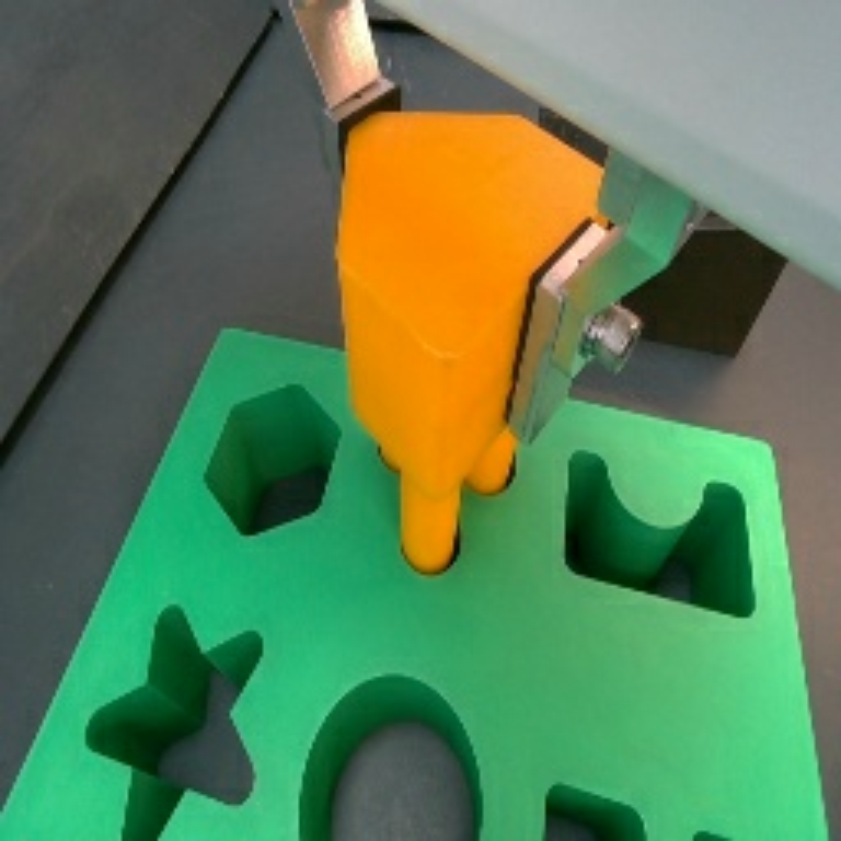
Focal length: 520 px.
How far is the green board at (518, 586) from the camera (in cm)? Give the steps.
Actual span ≈ 23.1 cm
Edges: (106, 586), (790, 586)
Span in pixels = 790 − 106 = 684 px
Depth = focal length × actual span ÷ span in pixels = 520 × 23.1 ÷ 684 = 17.6 cm
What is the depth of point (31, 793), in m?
0.151
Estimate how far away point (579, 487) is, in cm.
20.5
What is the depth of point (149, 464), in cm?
26.1
